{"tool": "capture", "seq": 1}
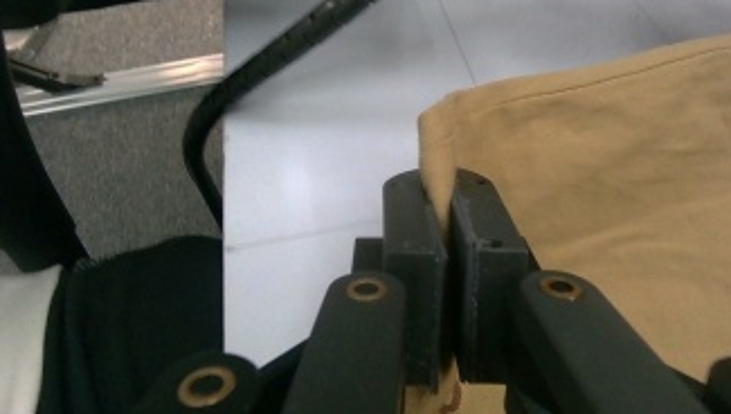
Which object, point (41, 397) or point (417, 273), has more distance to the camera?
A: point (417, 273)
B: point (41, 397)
B

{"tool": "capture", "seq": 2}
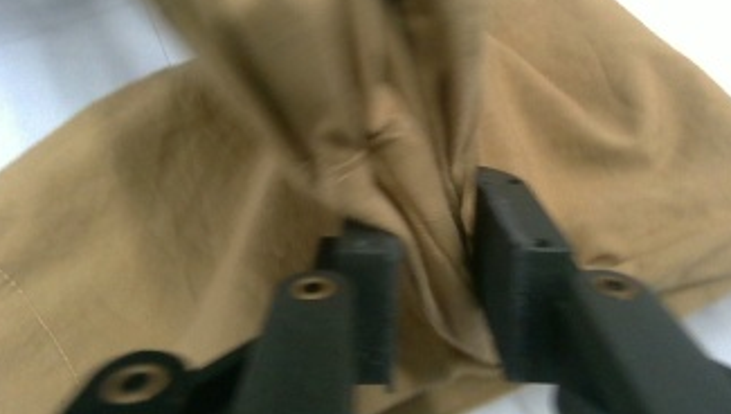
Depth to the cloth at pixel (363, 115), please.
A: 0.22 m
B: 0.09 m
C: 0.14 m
B

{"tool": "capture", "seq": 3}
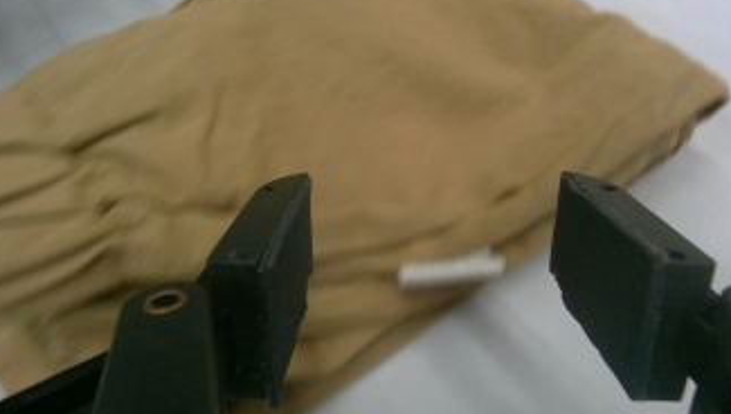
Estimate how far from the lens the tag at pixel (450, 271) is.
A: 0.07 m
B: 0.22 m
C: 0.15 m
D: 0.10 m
C

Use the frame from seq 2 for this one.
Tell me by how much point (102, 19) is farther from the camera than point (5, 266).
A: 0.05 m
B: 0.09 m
B

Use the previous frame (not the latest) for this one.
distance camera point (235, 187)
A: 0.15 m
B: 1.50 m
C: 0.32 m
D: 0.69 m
A

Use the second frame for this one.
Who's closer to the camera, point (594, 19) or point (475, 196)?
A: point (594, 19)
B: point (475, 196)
B

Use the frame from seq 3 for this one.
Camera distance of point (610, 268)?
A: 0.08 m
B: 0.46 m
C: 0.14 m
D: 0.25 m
A

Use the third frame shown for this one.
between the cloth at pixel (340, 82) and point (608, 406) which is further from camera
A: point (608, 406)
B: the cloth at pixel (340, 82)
B

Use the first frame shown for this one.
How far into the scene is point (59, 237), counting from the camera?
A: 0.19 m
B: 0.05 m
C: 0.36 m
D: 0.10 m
C

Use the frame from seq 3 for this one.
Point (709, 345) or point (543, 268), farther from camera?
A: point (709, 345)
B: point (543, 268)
B

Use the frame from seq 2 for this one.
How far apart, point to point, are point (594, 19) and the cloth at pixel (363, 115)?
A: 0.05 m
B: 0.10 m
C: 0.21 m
B

